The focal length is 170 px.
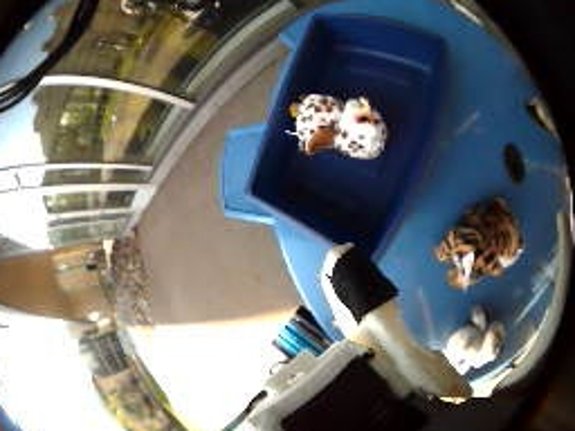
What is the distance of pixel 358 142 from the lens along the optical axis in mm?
228

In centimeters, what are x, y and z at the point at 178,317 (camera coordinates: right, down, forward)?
(-178.7, 173.1, 221.1)

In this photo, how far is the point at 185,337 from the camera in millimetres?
2195

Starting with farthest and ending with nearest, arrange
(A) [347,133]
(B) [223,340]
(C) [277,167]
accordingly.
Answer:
(B) [223,340] > (C) [277,167] > (A) [347,133]

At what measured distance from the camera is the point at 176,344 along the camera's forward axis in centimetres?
244.7

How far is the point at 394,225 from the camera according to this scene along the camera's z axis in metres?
0.19

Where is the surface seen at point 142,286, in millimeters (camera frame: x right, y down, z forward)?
(-3488, 1722, 3034)

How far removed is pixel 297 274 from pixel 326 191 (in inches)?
7.38

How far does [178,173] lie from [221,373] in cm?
296.6

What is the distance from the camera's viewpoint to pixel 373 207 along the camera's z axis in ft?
0.93

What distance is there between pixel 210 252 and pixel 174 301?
5.179 feet

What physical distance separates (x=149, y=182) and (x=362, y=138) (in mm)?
2682

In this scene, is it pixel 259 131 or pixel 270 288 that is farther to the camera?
pixel 270 288

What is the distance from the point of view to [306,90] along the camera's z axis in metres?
0.28

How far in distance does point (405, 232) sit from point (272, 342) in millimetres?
503

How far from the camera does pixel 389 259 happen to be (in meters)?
0.28

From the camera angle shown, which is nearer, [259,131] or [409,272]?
[409,272]

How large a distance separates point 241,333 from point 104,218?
10.612 feet

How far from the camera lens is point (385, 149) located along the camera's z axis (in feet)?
0.88

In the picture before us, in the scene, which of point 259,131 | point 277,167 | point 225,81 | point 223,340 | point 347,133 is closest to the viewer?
point 347,133

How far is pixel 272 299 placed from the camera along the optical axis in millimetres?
1327

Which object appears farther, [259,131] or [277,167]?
[259,131]

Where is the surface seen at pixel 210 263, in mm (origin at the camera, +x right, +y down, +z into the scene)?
(-822, 519, 1669)
